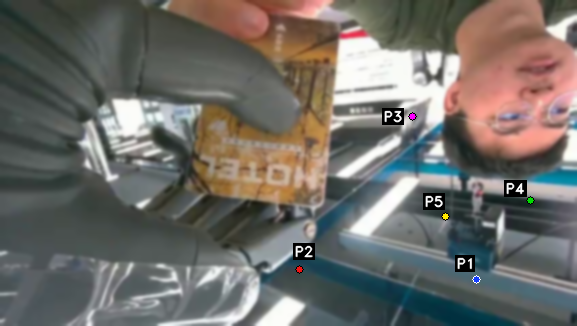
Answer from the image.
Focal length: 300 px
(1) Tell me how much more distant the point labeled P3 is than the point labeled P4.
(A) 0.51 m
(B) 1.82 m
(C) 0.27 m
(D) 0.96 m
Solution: (B) 1.82 m
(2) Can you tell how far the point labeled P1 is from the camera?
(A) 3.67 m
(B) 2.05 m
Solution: (B) 2.05 m
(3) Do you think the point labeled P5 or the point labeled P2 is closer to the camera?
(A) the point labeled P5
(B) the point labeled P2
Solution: (B) the point labeled P2
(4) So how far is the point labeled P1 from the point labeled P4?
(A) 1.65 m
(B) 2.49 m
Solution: (A) 1.65 m
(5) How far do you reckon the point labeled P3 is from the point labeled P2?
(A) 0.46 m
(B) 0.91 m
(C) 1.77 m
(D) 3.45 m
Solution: (D) 3.45 m
